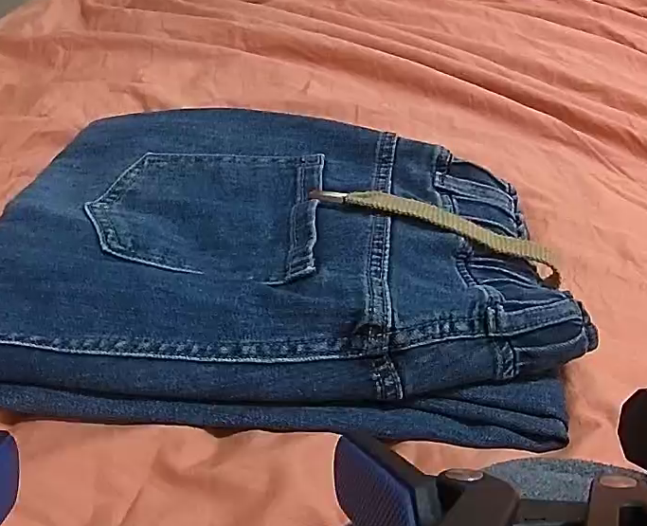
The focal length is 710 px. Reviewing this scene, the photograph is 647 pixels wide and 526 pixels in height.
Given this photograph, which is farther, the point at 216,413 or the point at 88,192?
the point at 88,192

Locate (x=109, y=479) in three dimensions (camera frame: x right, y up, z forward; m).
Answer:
(-0.091, -0.095, 0.284)

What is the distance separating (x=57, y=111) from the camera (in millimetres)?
536

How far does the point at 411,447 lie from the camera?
31.6cm

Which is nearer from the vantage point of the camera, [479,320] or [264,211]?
[479,320]

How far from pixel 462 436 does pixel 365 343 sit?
2.55 inches

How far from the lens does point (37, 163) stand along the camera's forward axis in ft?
1.512

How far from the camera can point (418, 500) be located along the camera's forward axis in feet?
0.339

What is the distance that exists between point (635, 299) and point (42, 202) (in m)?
0.384

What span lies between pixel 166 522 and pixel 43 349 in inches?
3.94

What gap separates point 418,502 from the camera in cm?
10.3

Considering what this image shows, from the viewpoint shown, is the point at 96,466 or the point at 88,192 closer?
the point at 96,466

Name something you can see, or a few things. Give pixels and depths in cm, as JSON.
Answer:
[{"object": "orange bed sheet", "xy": [505, 97], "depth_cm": 62.5}, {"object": "tan drawstring", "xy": [458, 225], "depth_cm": 39.6}]

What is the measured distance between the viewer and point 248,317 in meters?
0.336

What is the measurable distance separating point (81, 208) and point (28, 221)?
0.034 m

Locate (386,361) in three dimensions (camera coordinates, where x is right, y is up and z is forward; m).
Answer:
(0.030, -0.046, 0.326)

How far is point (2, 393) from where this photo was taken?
301 mm

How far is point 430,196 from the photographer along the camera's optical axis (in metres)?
0.430
